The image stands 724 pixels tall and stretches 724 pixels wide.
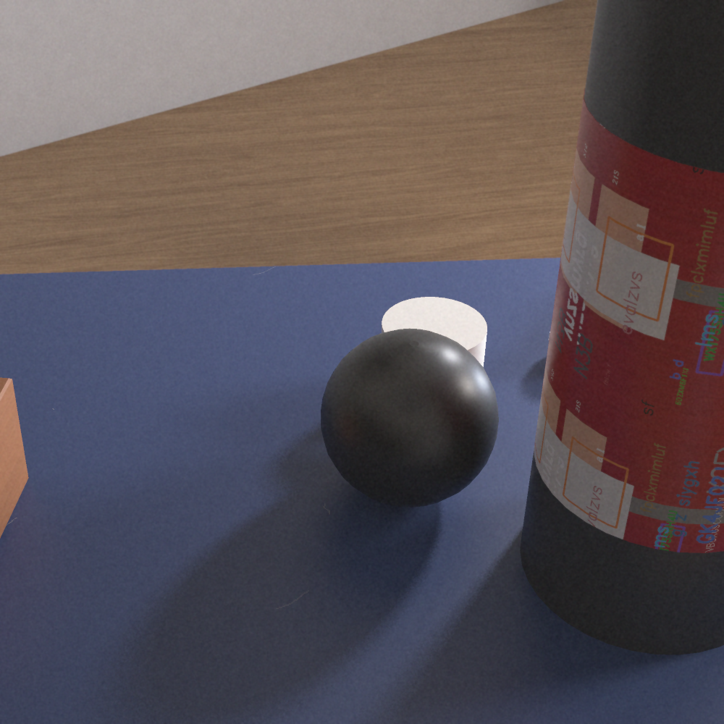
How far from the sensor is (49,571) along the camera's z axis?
369 mm

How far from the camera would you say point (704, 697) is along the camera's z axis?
1.107ft

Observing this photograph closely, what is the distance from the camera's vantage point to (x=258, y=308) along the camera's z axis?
494 millimetres

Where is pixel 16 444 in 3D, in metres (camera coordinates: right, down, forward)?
(-0.110, 0.026, 0.388)

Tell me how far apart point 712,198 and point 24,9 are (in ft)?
12.026

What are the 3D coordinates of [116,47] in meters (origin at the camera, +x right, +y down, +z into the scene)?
(-0.781, -0.999, 3.885)

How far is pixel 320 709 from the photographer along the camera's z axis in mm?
330

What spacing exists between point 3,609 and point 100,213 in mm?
3263

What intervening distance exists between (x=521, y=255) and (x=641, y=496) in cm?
311.0

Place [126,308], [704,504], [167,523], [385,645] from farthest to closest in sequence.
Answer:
1. [126,308]
2. [167,523]
3. [385,645]
4. [704,504]

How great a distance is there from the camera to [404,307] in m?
0.439

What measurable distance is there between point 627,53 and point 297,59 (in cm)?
425.5

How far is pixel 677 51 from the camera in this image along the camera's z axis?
258mm

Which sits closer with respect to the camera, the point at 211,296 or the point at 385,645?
the point at 385,645

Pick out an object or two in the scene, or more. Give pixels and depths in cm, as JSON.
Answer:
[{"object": "ball", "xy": [409, 418], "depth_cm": 36.2}]

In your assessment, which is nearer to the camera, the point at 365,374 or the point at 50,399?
the point at 365,374

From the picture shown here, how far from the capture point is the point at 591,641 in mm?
353

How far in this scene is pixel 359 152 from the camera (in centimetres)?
390.0
